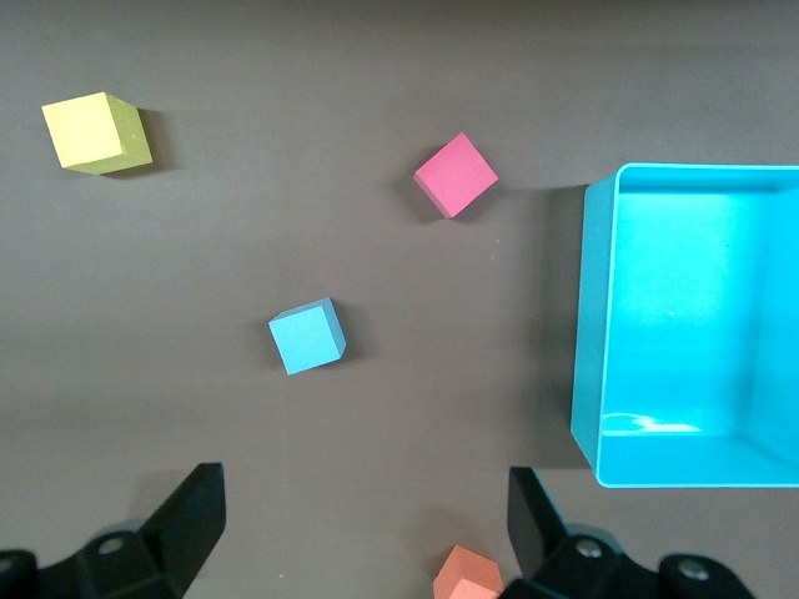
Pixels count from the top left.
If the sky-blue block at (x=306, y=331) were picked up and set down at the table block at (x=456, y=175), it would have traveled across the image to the right.
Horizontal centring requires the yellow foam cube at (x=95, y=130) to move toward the right.
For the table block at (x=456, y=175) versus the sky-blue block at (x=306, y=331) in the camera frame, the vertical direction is up.
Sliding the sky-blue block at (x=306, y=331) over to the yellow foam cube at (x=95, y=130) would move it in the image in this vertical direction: up.
